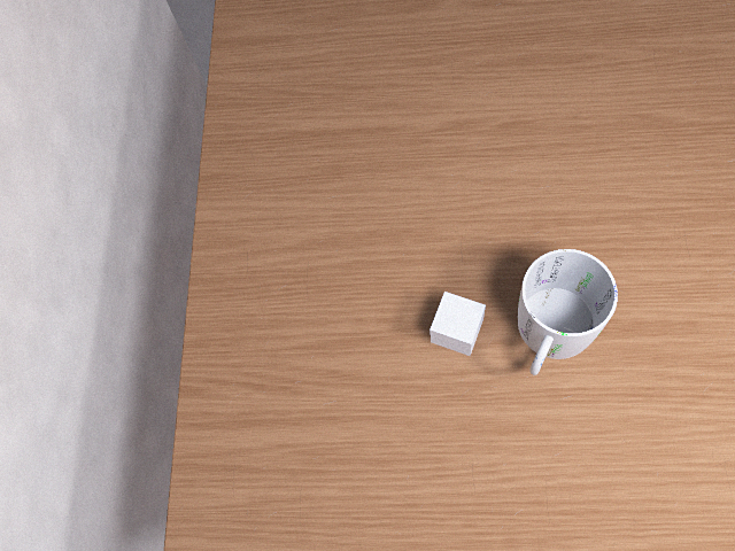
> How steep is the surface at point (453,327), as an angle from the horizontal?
0°
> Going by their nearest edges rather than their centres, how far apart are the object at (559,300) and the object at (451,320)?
3.7 centimetres
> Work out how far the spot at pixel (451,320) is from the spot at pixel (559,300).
14.4 centimetres
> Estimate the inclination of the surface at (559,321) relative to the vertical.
90°
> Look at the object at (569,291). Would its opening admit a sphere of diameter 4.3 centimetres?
yes
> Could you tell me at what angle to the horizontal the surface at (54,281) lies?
90°
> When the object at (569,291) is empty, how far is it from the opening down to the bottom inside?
10.1 centimetres
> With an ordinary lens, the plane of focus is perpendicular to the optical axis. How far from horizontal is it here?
23°
